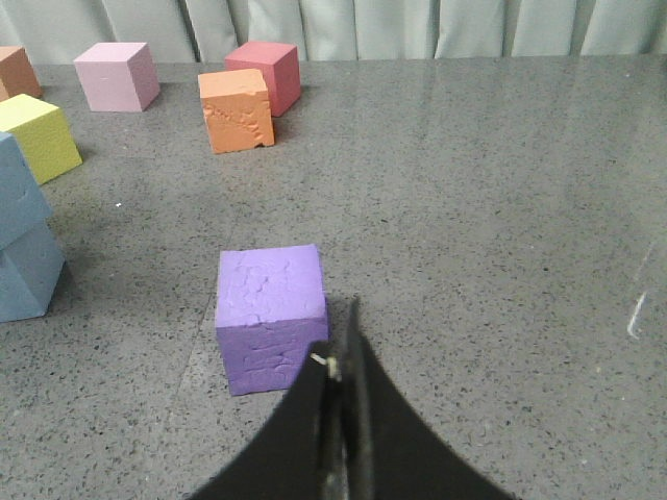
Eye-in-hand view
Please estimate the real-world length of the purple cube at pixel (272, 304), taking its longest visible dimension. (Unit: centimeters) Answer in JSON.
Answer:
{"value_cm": 8.2}
